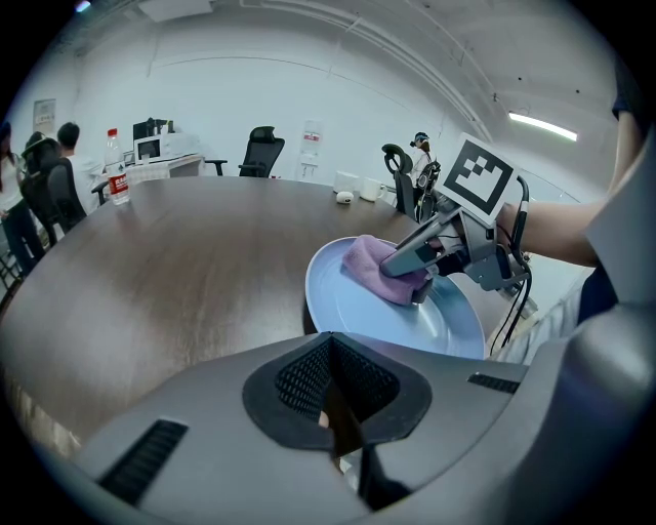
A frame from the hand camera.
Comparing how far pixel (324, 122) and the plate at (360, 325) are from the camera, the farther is pixel (324, 122).
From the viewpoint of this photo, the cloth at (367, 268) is 21.4 cm away.
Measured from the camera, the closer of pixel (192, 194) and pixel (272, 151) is pixel (192, 194).
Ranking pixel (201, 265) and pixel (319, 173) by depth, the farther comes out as pixel (319, 173).
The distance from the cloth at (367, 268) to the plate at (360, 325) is 8.3 cm.
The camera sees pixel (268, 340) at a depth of 13.1 cm.
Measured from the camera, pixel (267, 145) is 139.7 cm away.
